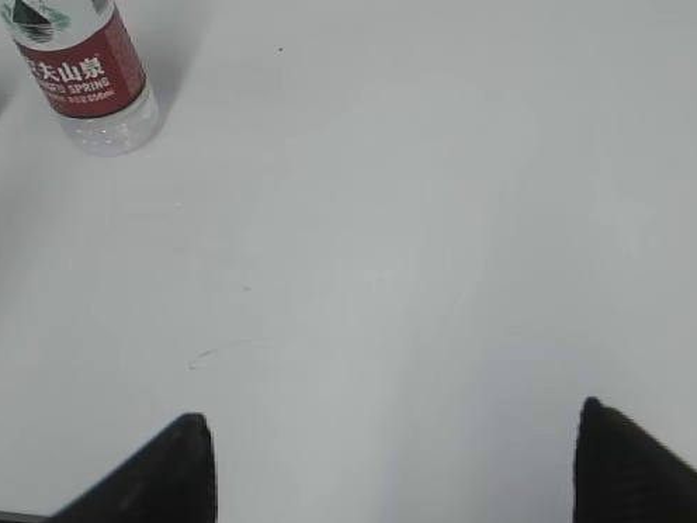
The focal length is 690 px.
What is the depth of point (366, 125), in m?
0.469
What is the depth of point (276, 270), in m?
0.401
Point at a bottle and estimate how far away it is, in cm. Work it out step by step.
Pixel: (80, 78)
Opposite edges: (40, 88), (131, 40)
Span in pixels = √((131 - 40)² + (88 - 40)²) = 103 px
Physical span ≈ 6.1 cm
Distance = focal length × physical span / span in pixels = 690 × 6.1 / 103 = 40.9 cm
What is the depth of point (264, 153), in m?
0.456
